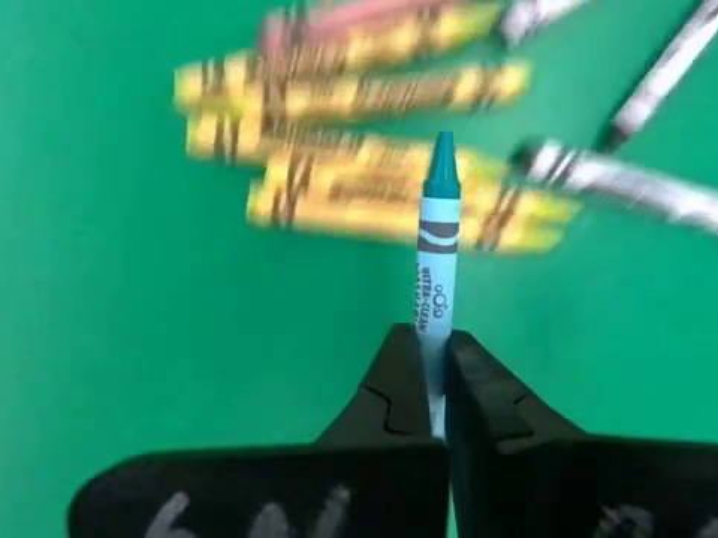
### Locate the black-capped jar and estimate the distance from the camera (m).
black-capped jar not visible

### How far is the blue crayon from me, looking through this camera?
0.096 m

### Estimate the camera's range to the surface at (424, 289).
0.097 m

